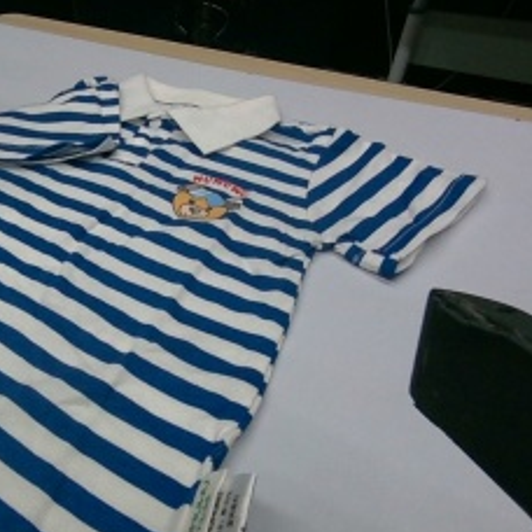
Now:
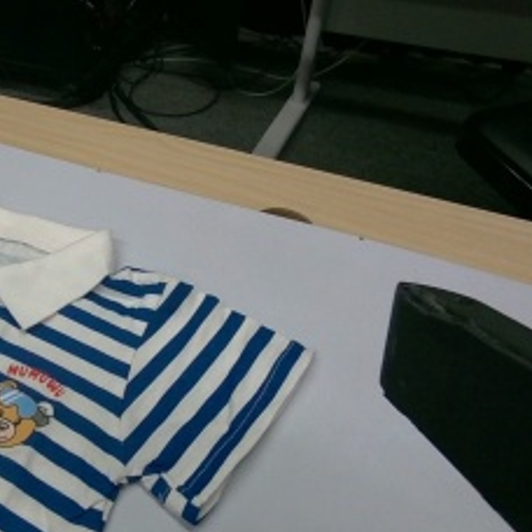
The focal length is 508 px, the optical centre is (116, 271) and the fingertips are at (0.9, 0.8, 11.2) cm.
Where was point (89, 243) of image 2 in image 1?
[259, 101]
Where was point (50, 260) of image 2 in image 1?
[224, 110]
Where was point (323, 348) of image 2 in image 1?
[493, 182]
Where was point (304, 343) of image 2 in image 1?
[475, 175]
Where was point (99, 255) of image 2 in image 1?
[268, 109]
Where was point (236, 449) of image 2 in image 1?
[425, 229]
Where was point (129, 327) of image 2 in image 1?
[303, 157]
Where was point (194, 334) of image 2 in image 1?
[366, 166]
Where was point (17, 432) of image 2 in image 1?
[210, 214]
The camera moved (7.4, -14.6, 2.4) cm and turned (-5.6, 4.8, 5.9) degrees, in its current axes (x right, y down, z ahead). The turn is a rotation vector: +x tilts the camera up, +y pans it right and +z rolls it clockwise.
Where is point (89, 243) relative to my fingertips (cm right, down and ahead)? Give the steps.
Same point in image 1: (259, 101)
Lens distortion: small
Corrected for the turn = (259, 101) rotated by (5.6, -4.8, -5.9) degrees = (198, 35)
Shift in y = 35 - 243 = -208 px
Pixels from centre = 35 - 271 = -236 px
Depth = (focal length * move down - pixels from centre * move ahead) / shift = (508 * (-14.6) - (-236) * 2.4) / (-208) = (-7416.8 - (-566.4)) / (-208) = -6850.4 / (-208) = 32.9 cm
Right of the camera = (x - centre x) * depth / focal length = (89 - 116) * 32.9 / 508 = -1.7 cm
Down from the camera = (y - centre y) * depth / focal length = (243 - 271) * 32.9 / 508 = -1.8 cm
From the fingertips = (right, down, depth) - fingertips = (-1.7, -1.8, 32.9) - (0.9, 0.8, 11.2) = (-2.6, -2.6, 21.7) cm
Between the fingers? no
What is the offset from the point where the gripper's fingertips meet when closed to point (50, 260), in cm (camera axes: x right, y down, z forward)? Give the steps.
Same point in image 1: (224, 110)
Lens distortion: small
Corrected for the turn = (224, 110) rotated by (5.6, -4.8, -5.9) degrees = (163, 48)
Shift in y = 48 - 260 = -212 px
Pixels from centre = 48 - 271 = -223 px
Depth = (focal length * move down - pixels from centre * move ahead) / shift = (508 * (-14.6) - (-223) * 2.4) / (-212) = (-7416.8 - (-535.2)) / (-212) = -6881.6 / (-212) = 32.5 cm
Right of the camera = (x - centre x) * depth / focal length = (50 - 116) * 32.5 / 508 = -4.2 cm
Down from the camera = (y - centre y) * depth / focal length = (260 - 271) * 32.5 / 508 = -0.7 cm
From the fingertips = (right, down, depth) - fingertips = (-4.2, -0.7, 32.5) - (0.9, 0.8, 11.2) = (-5.1, -1.5, 21.3) cm
Between the fingers? no
